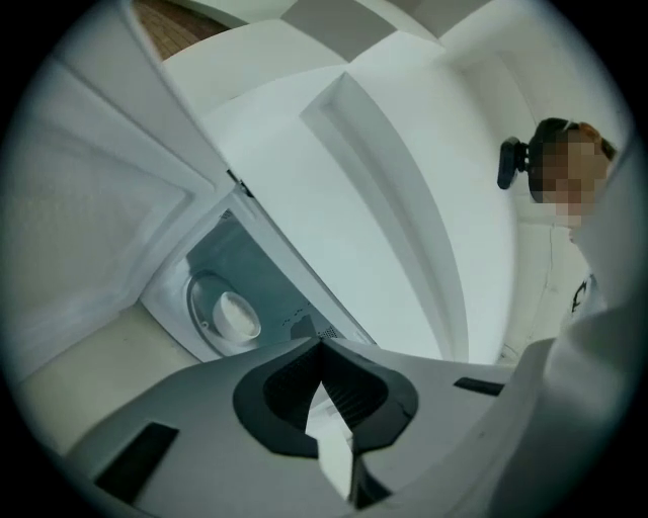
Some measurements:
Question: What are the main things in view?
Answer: An open microwave-like appliance, a white bowl-like container, a round plate, a person with a head-mounted device, and a gripper

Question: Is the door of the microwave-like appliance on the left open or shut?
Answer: The door is open.

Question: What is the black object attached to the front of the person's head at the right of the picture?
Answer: A head-mounted device, possibly a camera

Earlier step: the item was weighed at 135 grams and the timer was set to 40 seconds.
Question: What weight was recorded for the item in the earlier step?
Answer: The item was recorded as weighing 135 grams.

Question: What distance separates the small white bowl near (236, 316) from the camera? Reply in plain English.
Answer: 0.247 meters or so.

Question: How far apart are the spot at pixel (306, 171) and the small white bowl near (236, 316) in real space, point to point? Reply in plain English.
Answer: Looks like 0.447 meters.

